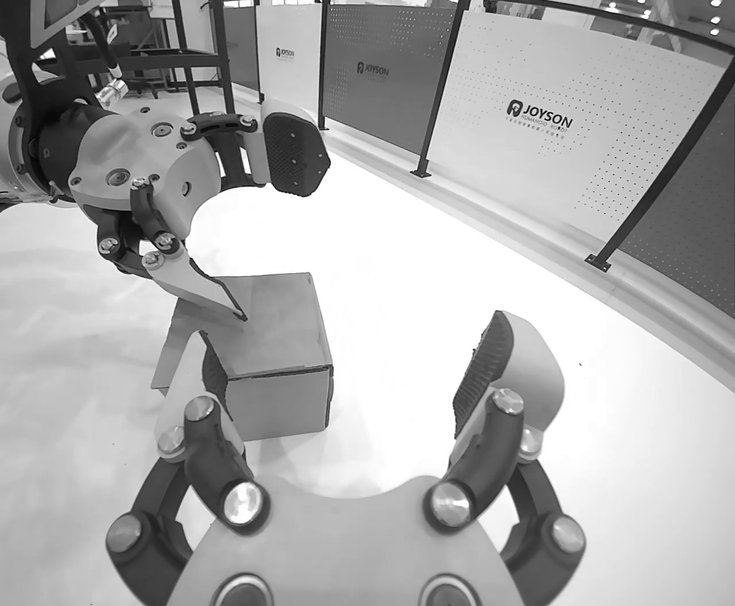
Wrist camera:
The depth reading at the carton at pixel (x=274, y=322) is one hundred fifty-six millimetres.
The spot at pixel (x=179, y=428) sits seventy-five millimetres from the camera.
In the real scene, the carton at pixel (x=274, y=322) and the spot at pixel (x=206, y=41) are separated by five thousand seventy-eight millimetres, point to point.
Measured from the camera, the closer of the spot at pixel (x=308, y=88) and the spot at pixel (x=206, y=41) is the spot at pixel (x=308, y=88).
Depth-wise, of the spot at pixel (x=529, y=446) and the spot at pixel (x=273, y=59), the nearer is the spot at pixel (x=529, y=446).
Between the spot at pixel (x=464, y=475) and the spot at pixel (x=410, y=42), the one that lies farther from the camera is the spot at pixel (x=410, y=42).
